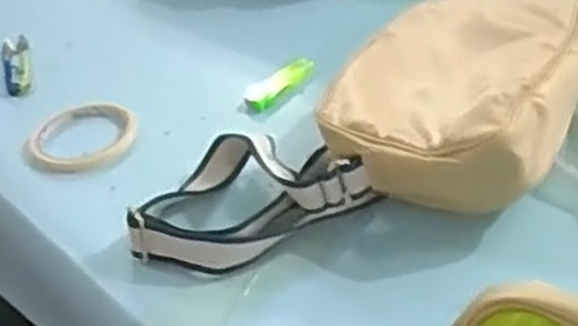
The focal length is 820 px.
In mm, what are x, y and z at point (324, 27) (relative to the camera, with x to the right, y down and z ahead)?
(36, -136, 829)

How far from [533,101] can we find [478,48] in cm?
8.1

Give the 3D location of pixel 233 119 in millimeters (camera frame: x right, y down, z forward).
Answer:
(-49, -38, 724)

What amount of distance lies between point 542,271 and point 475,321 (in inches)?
6.85

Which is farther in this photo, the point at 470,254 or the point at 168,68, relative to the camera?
the point at 168,68

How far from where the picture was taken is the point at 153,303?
0.57 meters

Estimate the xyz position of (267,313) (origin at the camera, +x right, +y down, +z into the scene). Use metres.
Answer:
(-0.015, 0.101, 0.558)

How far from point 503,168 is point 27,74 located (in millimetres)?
496

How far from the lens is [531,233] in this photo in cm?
57.7

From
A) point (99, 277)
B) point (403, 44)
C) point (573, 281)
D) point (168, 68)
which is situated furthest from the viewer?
point (168, 68)

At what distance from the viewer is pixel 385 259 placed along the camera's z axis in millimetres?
582

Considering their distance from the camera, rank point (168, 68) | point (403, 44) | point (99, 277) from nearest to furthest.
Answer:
point (99, 277) < point (403, 44) < point (168, 68)

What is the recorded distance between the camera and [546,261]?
55.8 centimetres

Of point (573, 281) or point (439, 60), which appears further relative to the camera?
point (439, 60)

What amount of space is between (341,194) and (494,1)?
0.22m

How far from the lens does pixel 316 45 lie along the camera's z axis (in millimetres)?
804

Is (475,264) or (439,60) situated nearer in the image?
(475,264)

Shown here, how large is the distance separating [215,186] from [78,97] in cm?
20.1

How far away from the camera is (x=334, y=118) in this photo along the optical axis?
0.59 metres

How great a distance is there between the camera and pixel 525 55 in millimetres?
589

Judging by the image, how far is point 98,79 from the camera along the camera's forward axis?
78.8 centimetres

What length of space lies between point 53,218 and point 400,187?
28.3 cm

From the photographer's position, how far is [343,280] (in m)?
0.57
